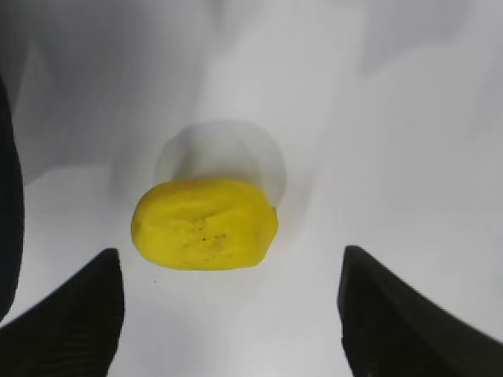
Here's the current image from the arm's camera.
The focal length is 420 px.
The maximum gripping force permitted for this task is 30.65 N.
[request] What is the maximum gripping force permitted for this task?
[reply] The maximum permitted gripping force is 30.65 N.
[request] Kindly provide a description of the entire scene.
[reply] A single yellow object with an uneven, faceted surface rests near the centre of a pale grey surface, with a faint greyish round shape just behind it. Two dark, blurred shapes enter from the bottom, and another dark form lies along the left edge. Soft shadows fall across the upper part of the surface.
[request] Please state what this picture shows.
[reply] The picture shows a bright yellow, rounded and uneven object on a pale surface, with dark shapes at the edges of the view.
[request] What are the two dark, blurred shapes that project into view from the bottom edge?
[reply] Most likely the gripper's fingers
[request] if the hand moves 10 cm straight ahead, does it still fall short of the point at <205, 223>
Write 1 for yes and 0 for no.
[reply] 0
